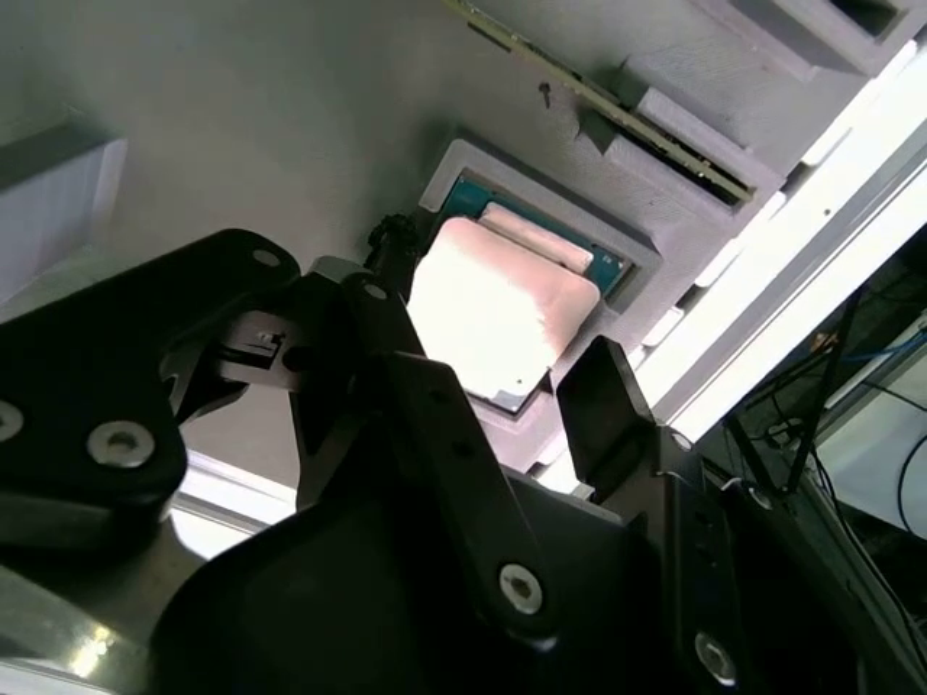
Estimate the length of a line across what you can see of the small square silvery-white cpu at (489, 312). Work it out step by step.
Real size ≈ 4.3 cm
Opposite edges: (418, 268), (559, 355)
Size in pixels = √((559 − 418)² + (355 − 268)²) = 166 px
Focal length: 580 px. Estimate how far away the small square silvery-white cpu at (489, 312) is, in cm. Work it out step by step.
Depth = focal length × real size ÷ size in pixels = 580 × 4.3 ÷ 166 = 15.0 cm
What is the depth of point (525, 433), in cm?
18.3
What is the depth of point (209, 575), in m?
0.060
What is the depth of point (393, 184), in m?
0.141
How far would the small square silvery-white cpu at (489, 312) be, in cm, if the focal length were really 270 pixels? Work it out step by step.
Depth = focal length × real size ÷ size in pixels = 270 × 4.3 ÷ 166 = 7.0 cm
